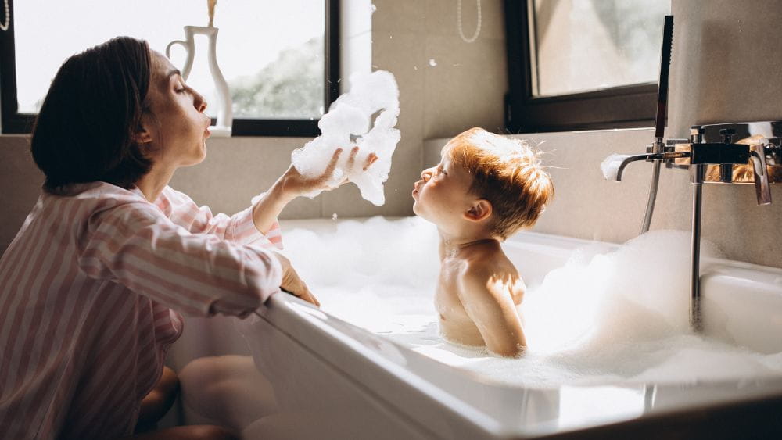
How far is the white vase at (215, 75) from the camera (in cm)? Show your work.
Edge pixels: (191, 25), (213, 136)
Physical size ≈ 37.1 cm
Size in pixels = √((213 - 191)² + (136 - 25)²) = 113 px
Focal length ≈ 680 px
Distance = focal length · physical size / size in pixels = 680 · 37.1 / 113 = 223.3 cm
